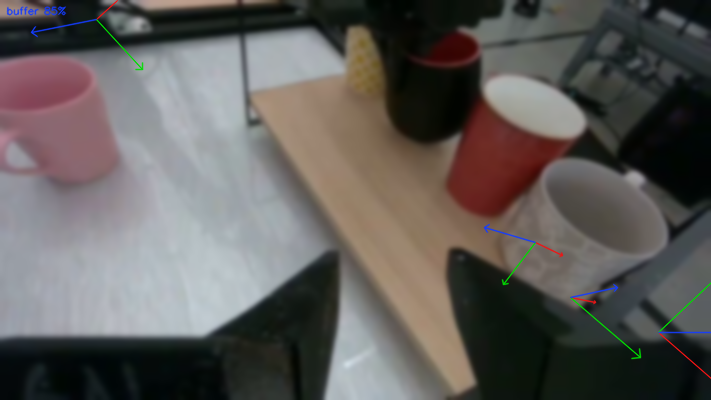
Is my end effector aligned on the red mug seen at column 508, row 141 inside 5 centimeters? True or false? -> false
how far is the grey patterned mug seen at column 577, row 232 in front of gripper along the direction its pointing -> 13.4 centimeters
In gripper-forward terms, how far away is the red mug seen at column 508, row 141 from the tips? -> 20.2 centimeters
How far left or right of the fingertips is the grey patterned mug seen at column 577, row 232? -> 14.5 centimeters right
